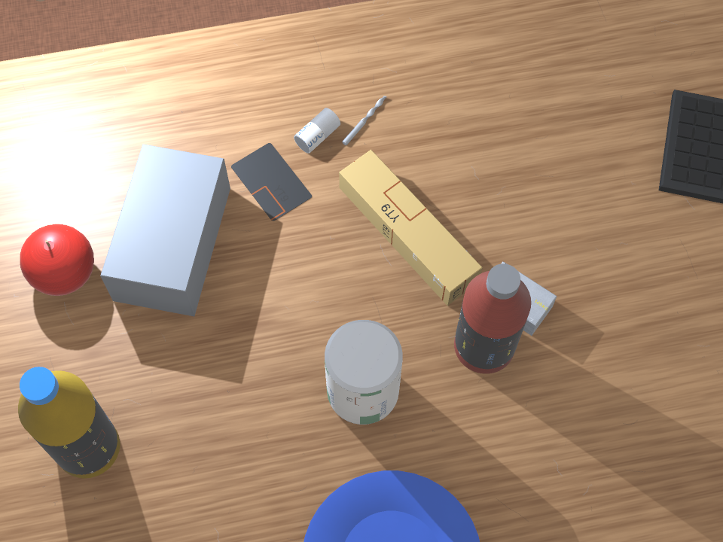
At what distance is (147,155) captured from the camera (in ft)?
3.966

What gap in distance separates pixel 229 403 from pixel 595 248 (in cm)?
42.9

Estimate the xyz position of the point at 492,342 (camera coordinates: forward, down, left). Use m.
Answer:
(1.097, 0.069, -0.127)

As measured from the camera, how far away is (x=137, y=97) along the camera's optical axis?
1318 millimetres

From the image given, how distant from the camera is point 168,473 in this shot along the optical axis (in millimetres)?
1138

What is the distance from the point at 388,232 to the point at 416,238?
0.037 meters

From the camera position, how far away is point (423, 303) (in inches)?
47.82

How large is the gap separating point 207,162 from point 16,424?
0.333 metres

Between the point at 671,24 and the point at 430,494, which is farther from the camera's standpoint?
the point at 671,24

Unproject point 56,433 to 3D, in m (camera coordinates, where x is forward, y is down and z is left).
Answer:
(1.004, 0.144, 0.269)

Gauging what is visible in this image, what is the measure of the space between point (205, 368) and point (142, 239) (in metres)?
0.148

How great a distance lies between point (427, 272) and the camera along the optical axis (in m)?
1.199

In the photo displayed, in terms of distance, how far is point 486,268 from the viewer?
123.2 cm

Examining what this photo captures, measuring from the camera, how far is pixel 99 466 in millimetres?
1116

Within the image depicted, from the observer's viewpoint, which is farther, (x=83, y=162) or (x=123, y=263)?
(x=83, y=162)

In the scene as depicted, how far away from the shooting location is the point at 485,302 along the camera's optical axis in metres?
1.059

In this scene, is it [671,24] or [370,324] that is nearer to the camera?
[370,324]
